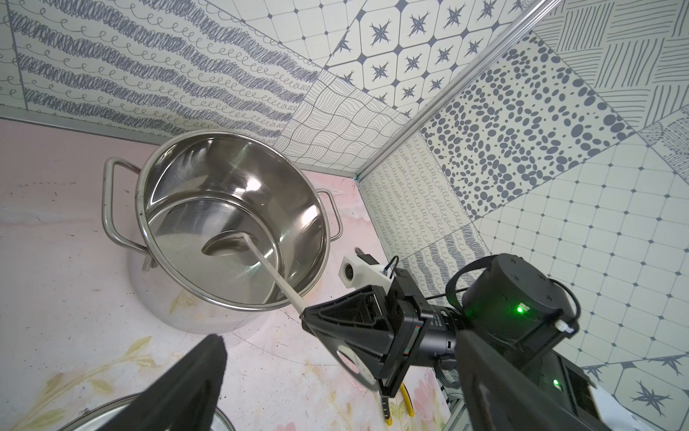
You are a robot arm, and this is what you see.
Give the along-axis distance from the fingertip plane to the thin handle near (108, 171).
17.0 cm

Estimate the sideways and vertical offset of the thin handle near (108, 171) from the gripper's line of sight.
left: 23.2 cm / up: 1.1 cm

